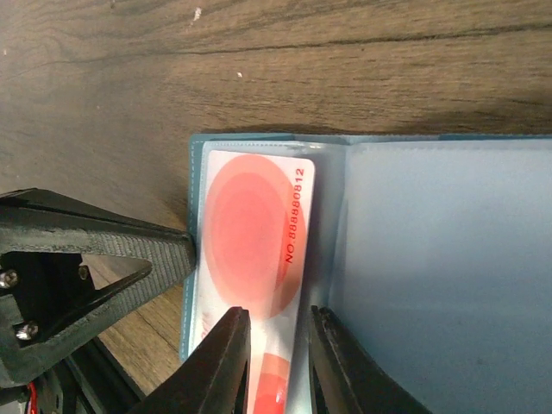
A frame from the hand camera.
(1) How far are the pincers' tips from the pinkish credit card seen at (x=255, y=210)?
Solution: 0.036 m.
